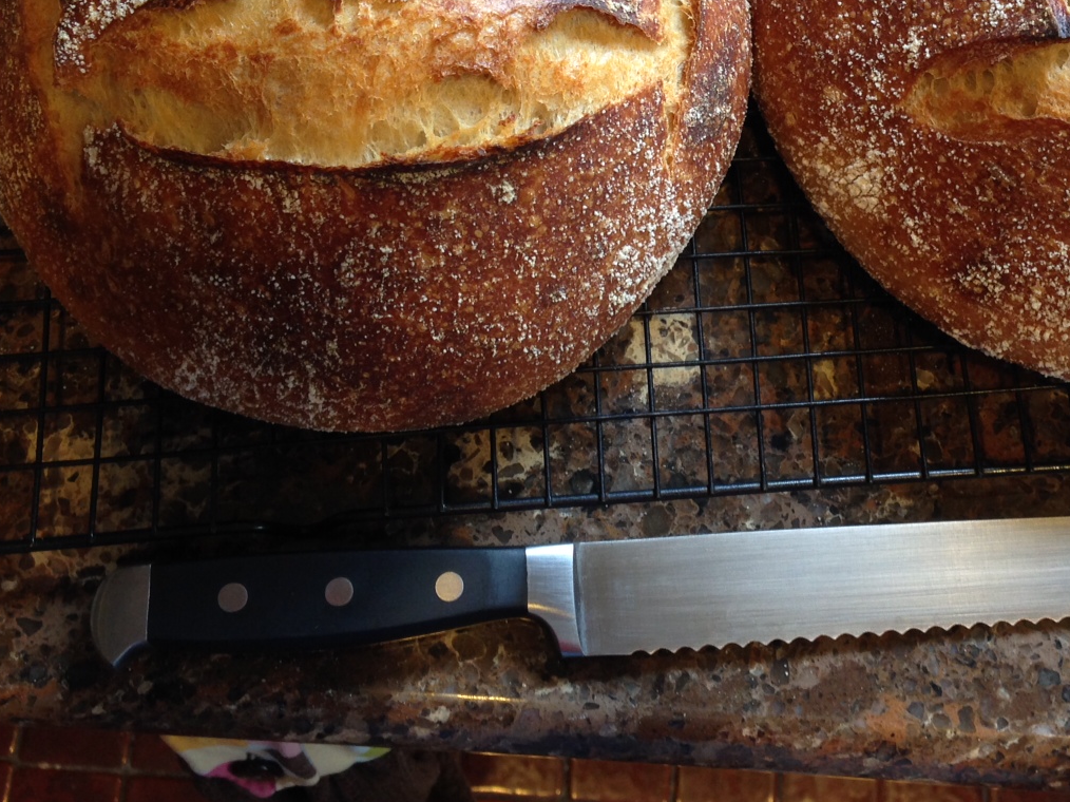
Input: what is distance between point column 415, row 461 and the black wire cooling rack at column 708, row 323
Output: ~94mm
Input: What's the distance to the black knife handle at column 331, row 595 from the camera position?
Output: 358mm, roughly.
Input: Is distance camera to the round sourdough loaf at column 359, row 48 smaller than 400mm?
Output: Yes
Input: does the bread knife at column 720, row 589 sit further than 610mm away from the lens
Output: No
